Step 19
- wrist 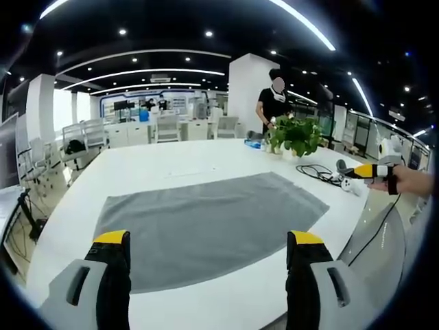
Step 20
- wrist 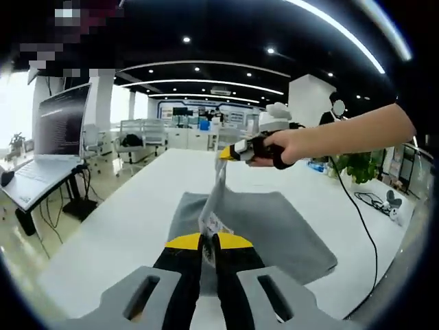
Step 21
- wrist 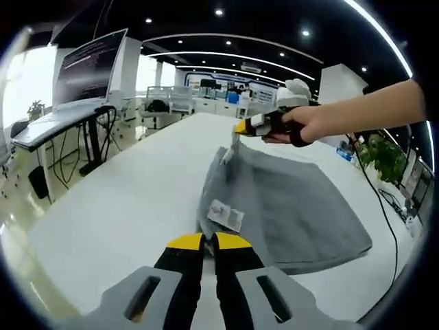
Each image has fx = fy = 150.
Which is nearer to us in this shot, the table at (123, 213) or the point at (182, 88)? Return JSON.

{"estimate": "table at (123, 213)"}

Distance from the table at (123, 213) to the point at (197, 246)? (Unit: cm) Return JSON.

{"estimate_cm": 15}

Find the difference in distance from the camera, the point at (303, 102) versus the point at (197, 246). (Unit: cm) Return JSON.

{"estimate_cm": 14}

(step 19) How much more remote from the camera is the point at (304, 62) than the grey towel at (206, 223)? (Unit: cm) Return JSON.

{"estimate_cm": 238}

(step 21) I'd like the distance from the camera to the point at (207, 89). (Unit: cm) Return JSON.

{"estimate_cm": 545}

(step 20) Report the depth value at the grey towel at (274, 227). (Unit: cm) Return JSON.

{"estimate_cm": 34}

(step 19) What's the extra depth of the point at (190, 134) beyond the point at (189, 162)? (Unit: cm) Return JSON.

{"estimate_cm": 211}

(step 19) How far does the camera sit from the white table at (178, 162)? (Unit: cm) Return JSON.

{"estimate_cm": 74}

